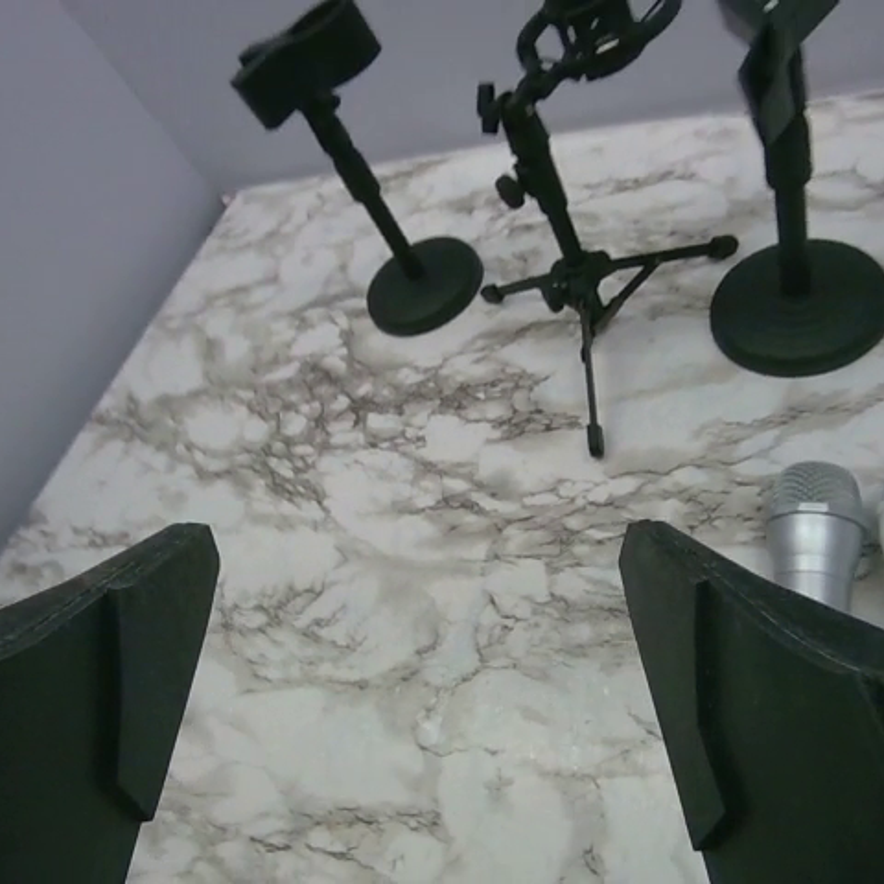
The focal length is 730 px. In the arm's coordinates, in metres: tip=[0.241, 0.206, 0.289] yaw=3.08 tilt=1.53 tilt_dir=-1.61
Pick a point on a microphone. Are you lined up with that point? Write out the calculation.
Microphone: pixel (816, 529)
Going straight down, the gripper lands at: (664, 803)
Gap right in the picture ≈ 0.102 m
Gap up in the picture ≈ 0.106 m
Picture right, in the arm's axes = (cos(yaw), sin(yaw)) = (cos(3.08), sin(3.08)) = (-0.998, 0.062)
Picture up, in the arm's axes = (-sin(yaw), cos(yaw)) = (-0.062, -0.998)
Move = gap right × picture right + gap up × picture up = 0.102 × (-0.998, 0.062) + 0.106 × (-0.062, -0.998) = (-0.108, -0.099) m
Target = tip + move = (0.241, 0.206) + (-0.108, -0.099) = (0.133, 0.107) m
Distance to move = √((-0.108)² + (-0.099)²) = 0.147 m
Lined up (within 0.02 m)? 0.147 ≥ 0.02, so no
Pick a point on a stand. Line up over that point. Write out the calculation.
Stand: pixel (291, 72)
Going straight down, the gripper lands at: (664, 803)
Gap right in the picture ≈ -0.124 m
Gap up in the picture ≈ 0.409 m
Picture right, in the arm's axes = (cos(yaw), sin(yaw)) = (cos(3.08), sin(3.08)) = (-0.998, 0.062)
Picture up, in the arm's axes = (-sin(yaw), cos(yaw)) = (-0.062, -0.998)
Move = gap right × picture right + gap up × picture up = -0.124 × (-0.998, 0.062) + 0.409 × (-0.062, -0.998) = (0.098, -0.416) m
Target = tip + move = (0.241, 0.206) + (0.098, -0.416) = (0.339, -0.210) m
Distance to move = √(0.098² + (-0.416)²) = 0.427 m
Lined up already (within 0.02 m)? 0.427 ≥ 0.02, so no
